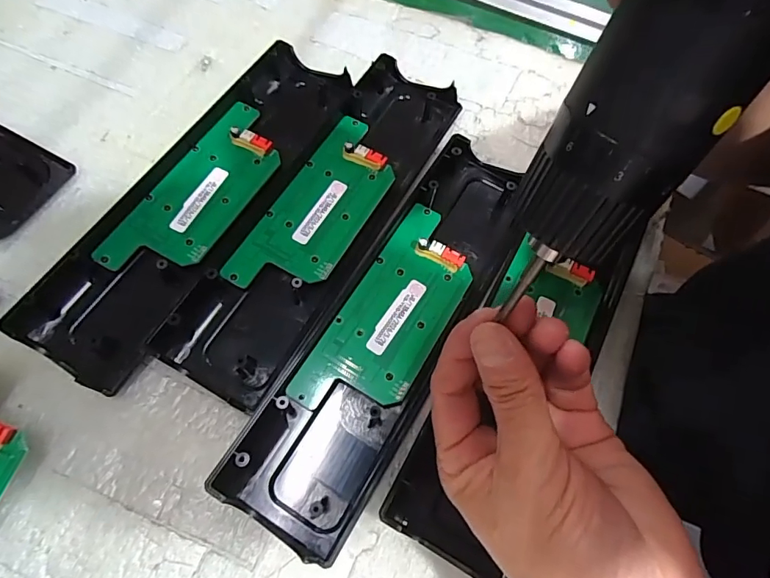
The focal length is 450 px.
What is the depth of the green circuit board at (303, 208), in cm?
27.9
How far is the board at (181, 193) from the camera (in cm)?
28.0
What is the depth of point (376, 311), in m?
0.251
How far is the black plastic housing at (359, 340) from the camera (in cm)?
25.4
